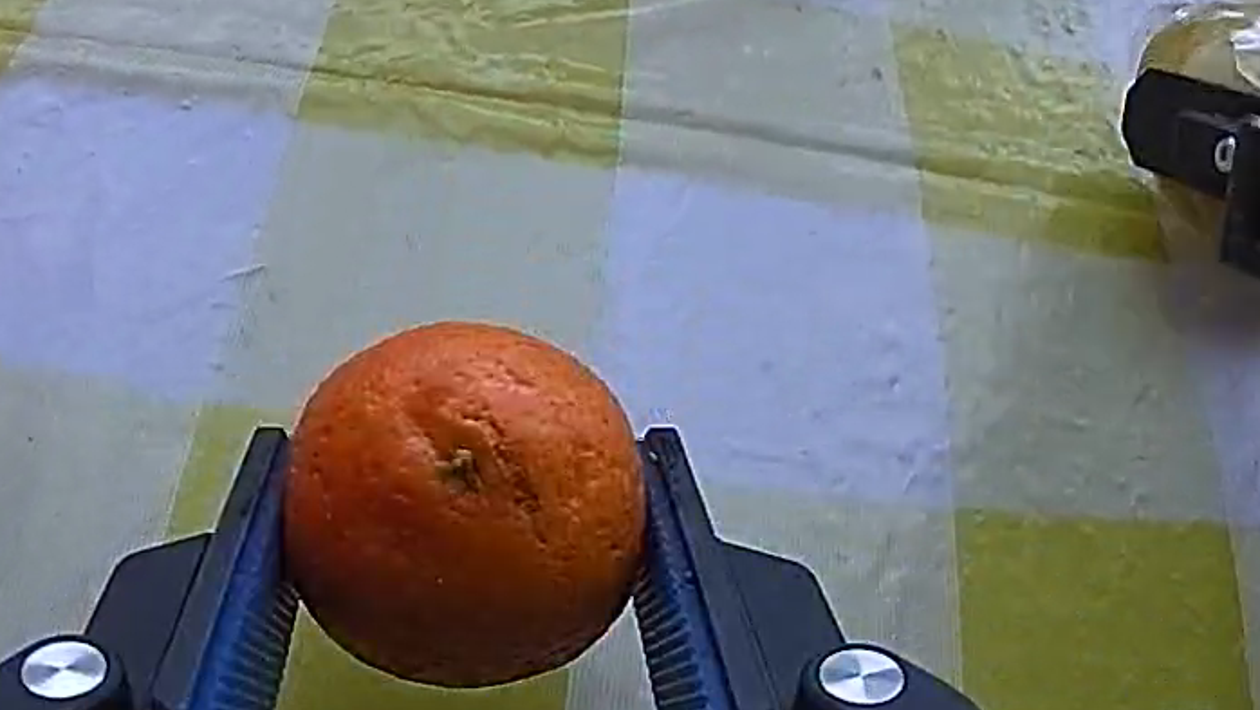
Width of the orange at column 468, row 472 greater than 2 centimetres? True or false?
True.
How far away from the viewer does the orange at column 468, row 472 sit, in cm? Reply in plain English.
That's 9.4 centimetres.
